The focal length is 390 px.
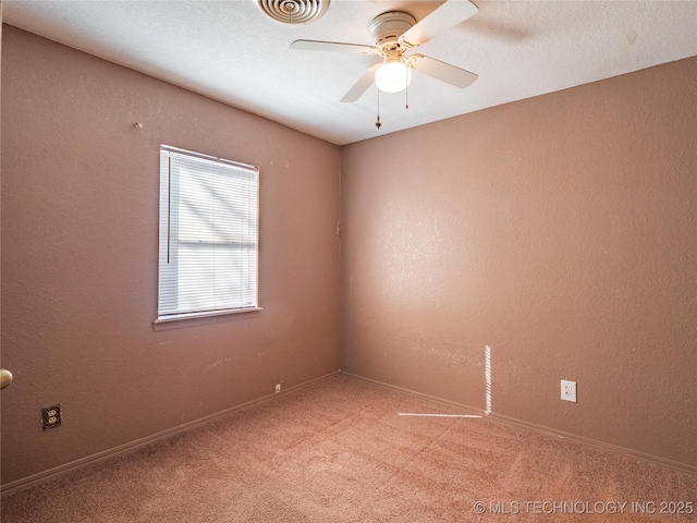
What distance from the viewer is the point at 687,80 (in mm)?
2246

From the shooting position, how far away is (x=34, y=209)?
2.09 meters

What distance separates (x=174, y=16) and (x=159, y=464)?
95.9 inches

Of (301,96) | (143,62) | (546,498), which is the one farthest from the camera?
(301,96)

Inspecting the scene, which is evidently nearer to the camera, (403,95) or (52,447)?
(52,447)

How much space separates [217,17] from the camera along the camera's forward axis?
1953 mm

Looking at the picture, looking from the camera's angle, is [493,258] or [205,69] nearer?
[205,69]

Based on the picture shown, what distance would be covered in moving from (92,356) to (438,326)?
2.45 metres

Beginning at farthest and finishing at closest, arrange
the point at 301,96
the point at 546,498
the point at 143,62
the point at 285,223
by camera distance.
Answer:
the point at 285,223 → the point at 301,96 → the point at 143,62 → the point at 546,498

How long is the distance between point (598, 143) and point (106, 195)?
3091mm

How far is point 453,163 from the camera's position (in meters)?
3.18

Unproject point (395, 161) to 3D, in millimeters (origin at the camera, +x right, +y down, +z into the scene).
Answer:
(428, -900, 3537)

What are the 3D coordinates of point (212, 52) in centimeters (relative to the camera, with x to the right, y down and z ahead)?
(-78, -120, 225)

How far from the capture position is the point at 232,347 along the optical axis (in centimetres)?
299

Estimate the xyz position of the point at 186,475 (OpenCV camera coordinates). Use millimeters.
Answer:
(-898, 1188, 2174)

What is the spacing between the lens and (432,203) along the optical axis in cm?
329

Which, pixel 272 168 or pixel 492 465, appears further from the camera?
pixel 272 168

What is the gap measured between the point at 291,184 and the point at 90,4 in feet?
6.00

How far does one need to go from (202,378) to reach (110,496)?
2.92 ft

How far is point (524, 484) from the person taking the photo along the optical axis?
2.12m

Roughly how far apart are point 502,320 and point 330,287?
1.64 meters

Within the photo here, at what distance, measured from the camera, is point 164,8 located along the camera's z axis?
6.19 ft

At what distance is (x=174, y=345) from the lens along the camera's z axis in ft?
8.70
